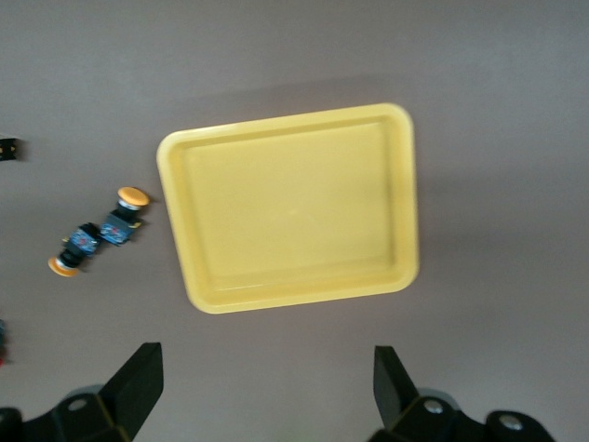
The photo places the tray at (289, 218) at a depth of 20.5 inches.
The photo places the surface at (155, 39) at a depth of 18.1 inches.
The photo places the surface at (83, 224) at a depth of 20.5 inches.
